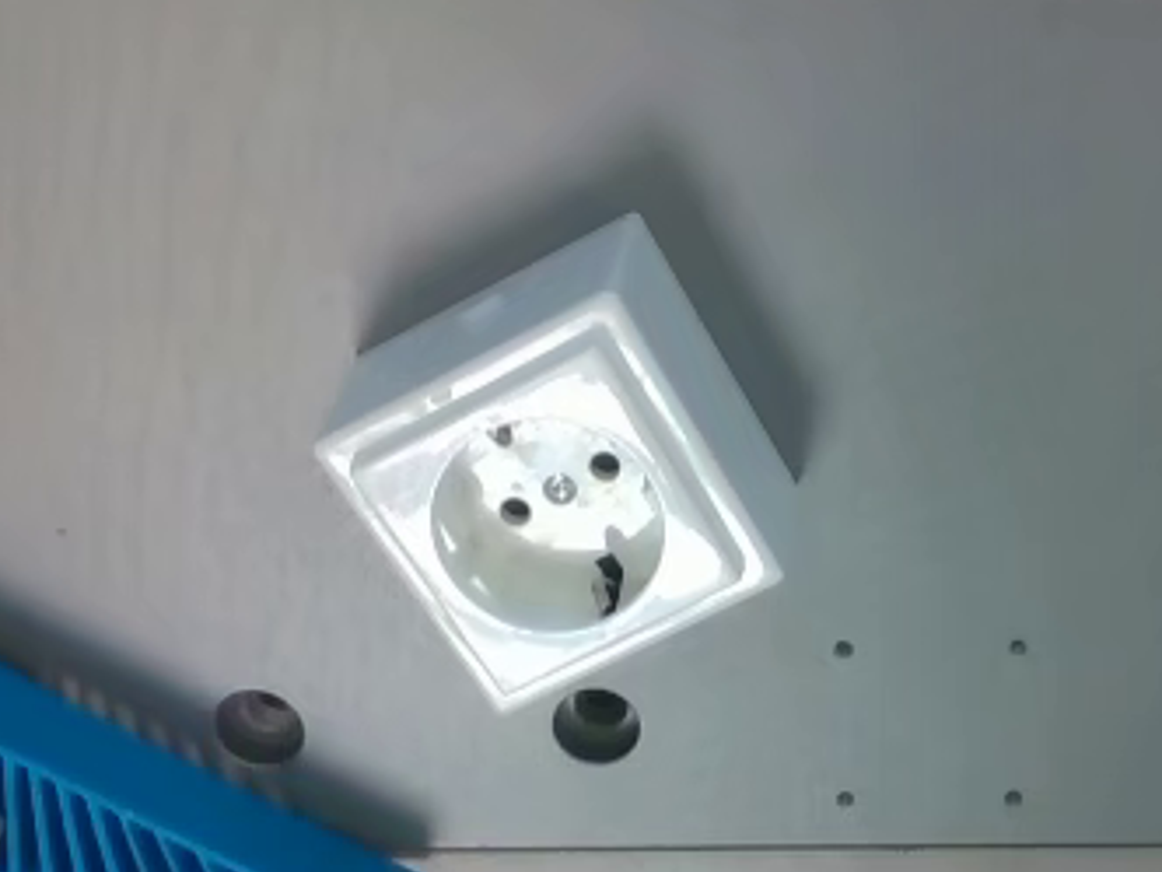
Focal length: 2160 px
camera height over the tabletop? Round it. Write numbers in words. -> thirty-nine centimetres
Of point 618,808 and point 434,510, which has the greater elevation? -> point 434,510
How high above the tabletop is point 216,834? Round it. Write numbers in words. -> three centimetres
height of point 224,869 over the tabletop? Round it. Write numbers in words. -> three centimetres
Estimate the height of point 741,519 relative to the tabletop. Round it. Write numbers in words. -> five centimetres
